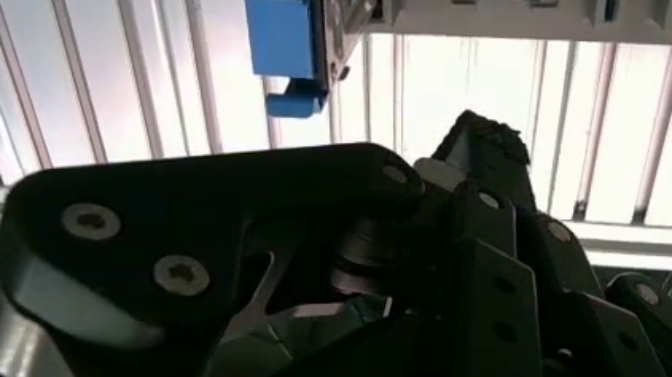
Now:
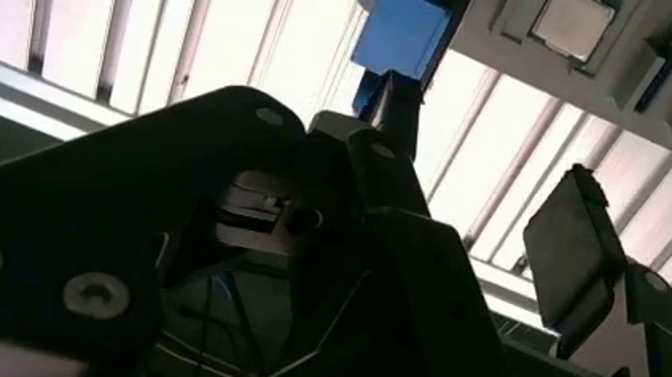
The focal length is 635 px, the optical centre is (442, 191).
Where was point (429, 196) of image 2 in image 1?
hidden
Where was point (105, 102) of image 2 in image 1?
hidden
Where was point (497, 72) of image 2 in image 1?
[472, 38]
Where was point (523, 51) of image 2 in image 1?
[482, 9]
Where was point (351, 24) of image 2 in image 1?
hidden
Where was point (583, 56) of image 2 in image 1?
out of view
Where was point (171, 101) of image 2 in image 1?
hidden
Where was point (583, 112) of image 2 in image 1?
[570, 42]
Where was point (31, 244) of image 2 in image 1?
on the gripper
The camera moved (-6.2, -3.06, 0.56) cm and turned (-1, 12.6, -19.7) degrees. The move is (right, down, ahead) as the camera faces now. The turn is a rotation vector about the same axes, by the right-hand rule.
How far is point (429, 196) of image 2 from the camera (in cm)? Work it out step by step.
Match in image 1: hidden, so can't triangulate
Depth by eye ≈ 40.1 cm
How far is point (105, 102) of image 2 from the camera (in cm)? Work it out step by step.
Match in image 1: hidden, so can't triangulate
Depth by eye ≈ 37.7 cm
